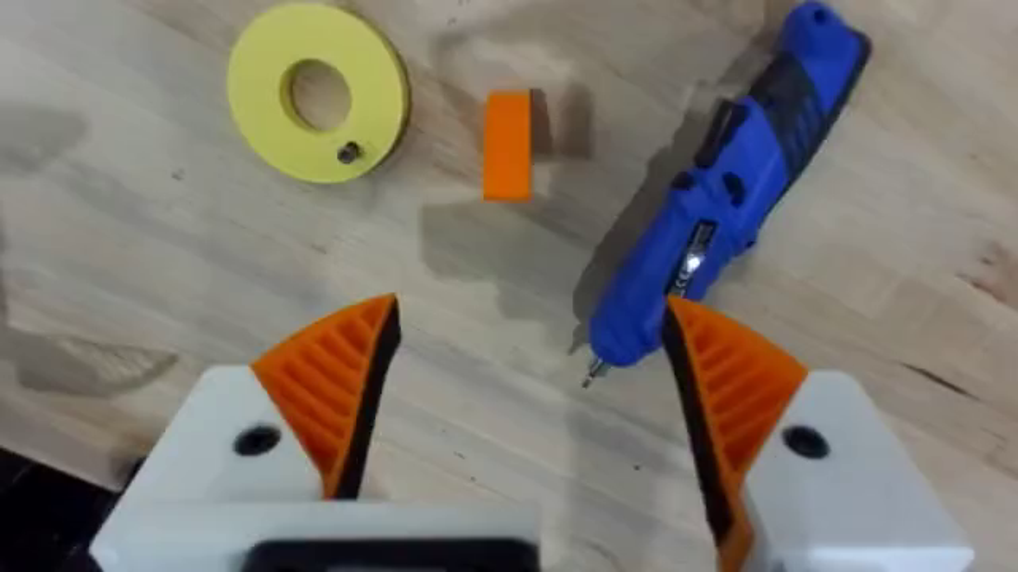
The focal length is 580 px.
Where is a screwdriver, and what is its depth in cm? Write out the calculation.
Location: (724, 200)
Opposite edges: (681, 172), (761, 227)
Size in the image = sqrt((761 - 681)^2 + (227 - 172)^2) = 97 px
Actual size: about 5.0 cm
Depth = focal length * actual size / size in the image = 580 * 5.0 / 97 = 29.9 cm
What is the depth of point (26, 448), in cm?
39.9
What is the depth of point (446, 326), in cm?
36.1
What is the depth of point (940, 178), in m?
0.325
